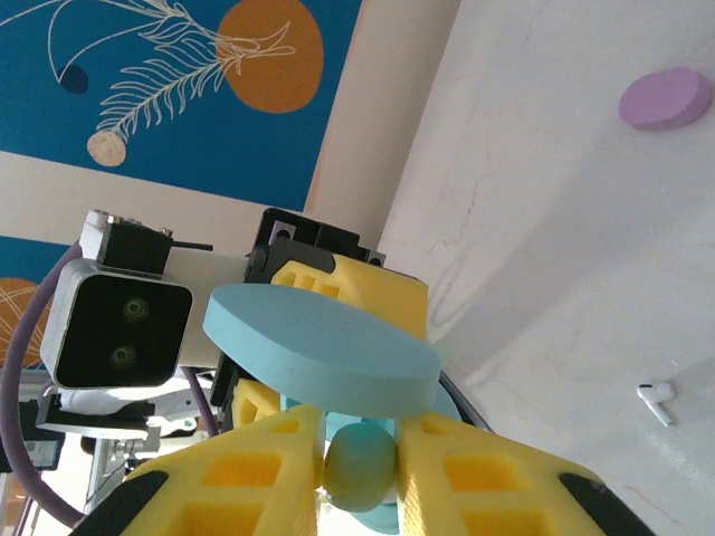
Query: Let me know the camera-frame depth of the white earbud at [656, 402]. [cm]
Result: It's 32.5 centimetres away.
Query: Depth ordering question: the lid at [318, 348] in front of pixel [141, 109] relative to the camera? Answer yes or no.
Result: yes
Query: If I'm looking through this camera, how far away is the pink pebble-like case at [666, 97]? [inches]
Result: 12.9 inches from the camera.
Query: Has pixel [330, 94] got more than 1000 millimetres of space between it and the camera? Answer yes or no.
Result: no
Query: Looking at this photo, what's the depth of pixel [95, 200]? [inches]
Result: The depth is 25.3 inches.
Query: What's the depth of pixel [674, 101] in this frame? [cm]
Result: That's 32.3 centimetres.
